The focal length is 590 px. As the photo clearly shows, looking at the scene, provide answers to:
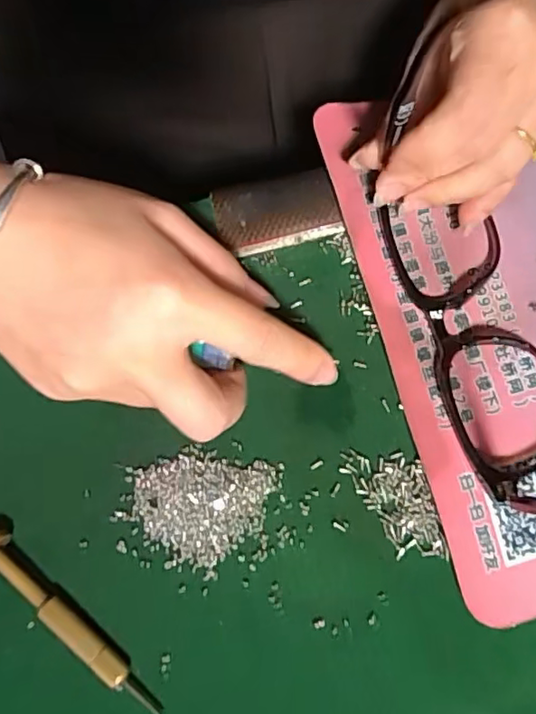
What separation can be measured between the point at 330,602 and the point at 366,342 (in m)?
0.11

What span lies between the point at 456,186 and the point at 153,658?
22.1 cm

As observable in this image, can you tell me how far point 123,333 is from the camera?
19.4 cm

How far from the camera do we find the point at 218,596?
0.793 ft

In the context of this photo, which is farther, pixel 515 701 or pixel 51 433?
pixel 51 433

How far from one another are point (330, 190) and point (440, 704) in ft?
0.70

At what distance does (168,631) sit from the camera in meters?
0.24

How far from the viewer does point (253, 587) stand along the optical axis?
24.1 cm

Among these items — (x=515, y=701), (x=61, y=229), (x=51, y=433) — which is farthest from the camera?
(x=51, y=433)

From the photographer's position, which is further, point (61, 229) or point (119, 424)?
point (119, 424)

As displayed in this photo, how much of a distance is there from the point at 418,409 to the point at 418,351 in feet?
0.08

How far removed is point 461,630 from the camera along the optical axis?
0.23 metres

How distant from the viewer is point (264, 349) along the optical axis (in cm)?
21.3

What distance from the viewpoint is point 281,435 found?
9.76 inches

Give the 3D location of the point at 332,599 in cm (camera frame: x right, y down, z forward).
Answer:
(2.7, 9.5, 23.6)

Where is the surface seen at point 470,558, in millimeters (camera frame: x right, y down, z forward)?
(80, 78, 224)

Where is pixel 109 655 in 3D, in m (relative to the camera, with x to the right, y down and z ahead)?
(-0.057, 0.112, 0.239)

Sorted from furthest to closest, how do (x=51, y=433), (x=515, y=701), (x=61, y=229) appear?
(x=51, y=433)
(x=515, y=701)
(x=61, y=229)

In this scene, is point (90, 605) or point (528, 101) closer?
point (528, 101)

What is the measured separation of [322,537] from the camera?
239 mm

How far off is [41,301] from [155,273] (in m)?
0.04

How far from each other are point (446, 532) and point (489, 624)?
1.48 inches

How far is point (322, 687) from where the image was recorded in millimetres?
232
